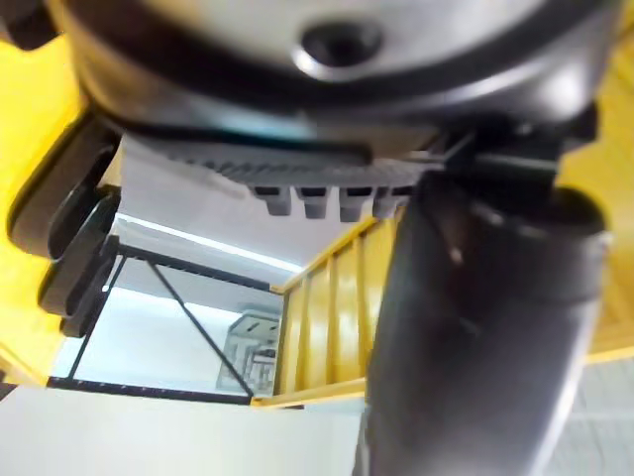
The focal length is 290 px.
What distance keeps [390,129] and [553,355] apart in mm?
43

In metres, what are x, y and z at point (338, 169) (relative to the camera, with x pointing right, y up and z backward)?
(0.002, 0.019, -0.068)

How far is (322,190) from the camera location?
3.95 inches

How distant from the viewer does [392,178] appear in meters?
0.07

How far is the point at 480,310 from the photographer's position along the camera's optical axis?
0.05 m

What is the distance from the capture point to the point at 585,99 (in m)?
0.04

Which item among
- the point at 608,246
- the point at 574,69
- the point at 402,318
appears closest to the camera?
the point at 574,69

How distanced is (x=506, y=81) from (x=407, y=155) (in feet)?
0.06

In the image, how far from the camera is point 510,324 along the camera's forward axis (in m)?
0.05

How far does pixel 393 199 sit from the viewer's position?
103 millimetres

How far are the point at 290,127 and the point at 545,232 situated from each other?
0.04 metres

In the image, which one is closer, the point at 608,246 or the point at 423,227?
the point at 423,227

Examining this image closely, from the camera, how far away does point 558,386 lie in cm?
4.7

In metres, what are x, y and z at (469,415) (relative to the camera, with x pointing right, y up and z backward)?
(0.024, -0.028, -0.052)

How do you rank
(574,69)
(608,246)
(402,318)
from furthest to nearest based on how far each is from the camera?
(608,246) > (402,318) > (574,69)

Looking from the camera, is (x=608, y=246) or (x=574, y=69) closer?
(x=574, y=69)

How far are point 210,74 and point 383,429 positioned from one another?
3.49 inches

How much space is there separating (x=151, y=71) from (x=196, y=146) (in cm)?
1.1

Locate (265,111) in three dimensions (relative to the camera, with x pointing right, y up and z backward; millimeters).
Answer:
(-11, 24, -50)

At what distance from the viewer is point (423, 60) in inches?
1.97

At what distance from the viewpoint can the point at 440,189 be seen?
49mm

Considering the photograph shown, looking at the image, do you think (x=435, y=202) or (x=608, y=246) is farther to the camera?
(x=608, y=246)
